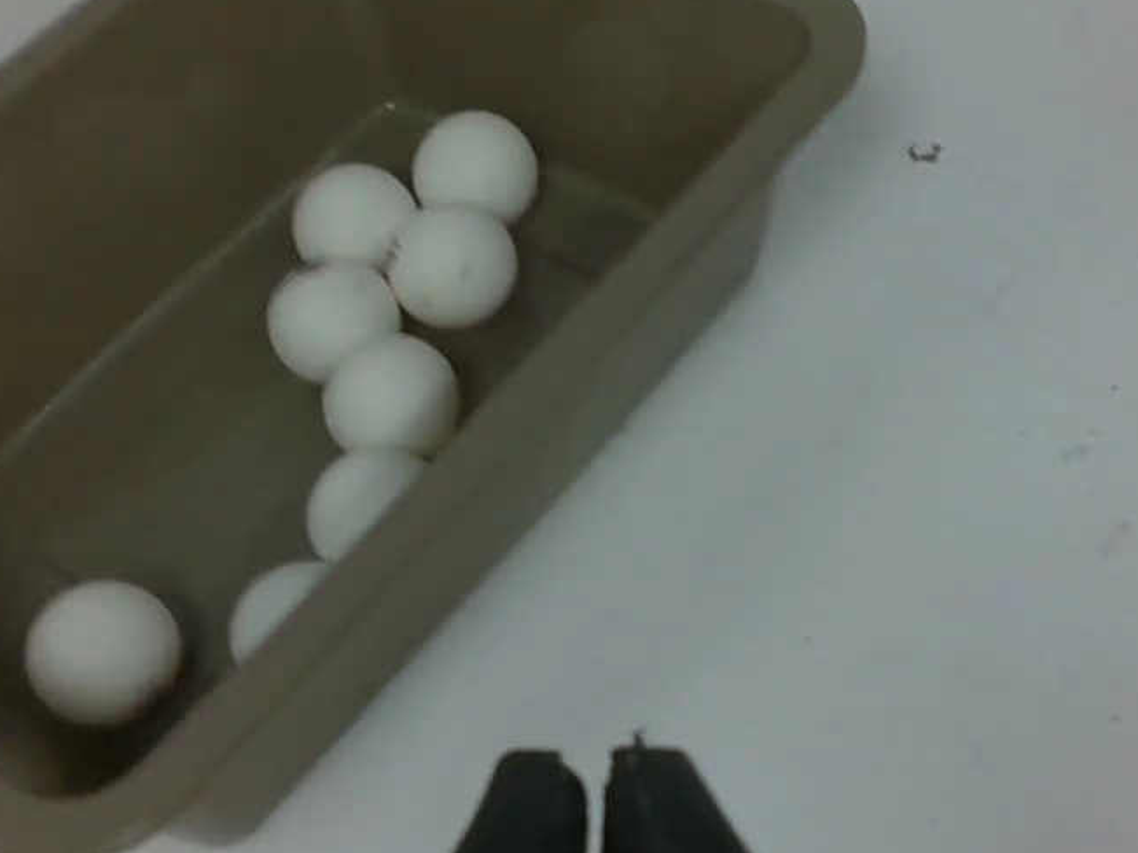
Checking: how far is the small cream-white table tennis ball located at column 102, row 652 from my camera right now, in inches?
16 inches
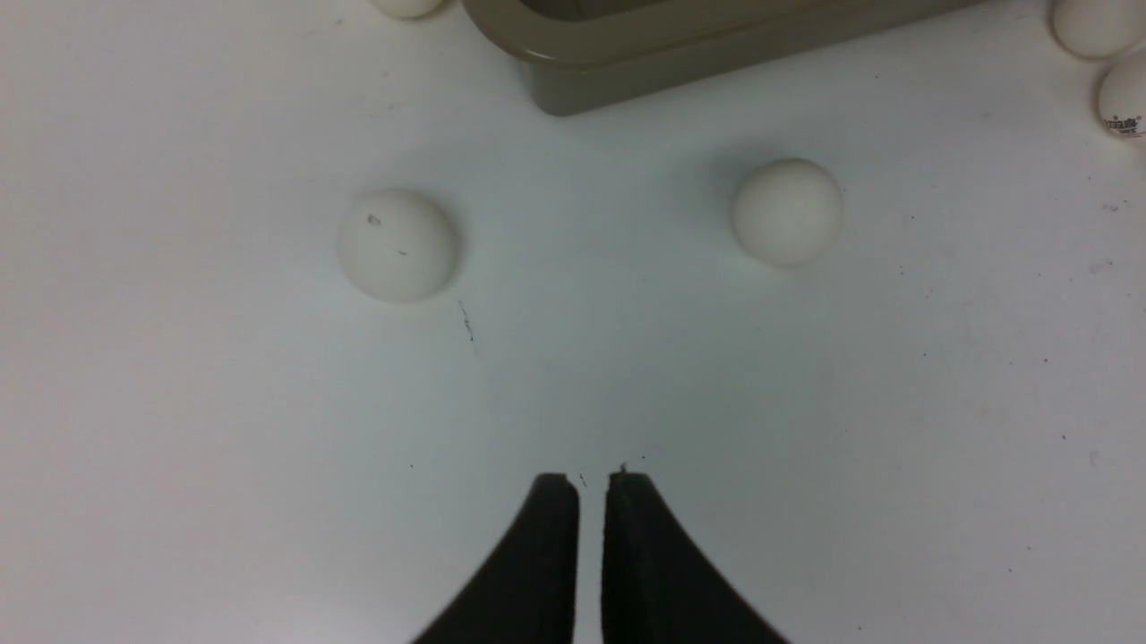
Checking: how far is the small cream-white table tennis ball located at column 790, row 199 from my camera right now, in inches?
11 inches
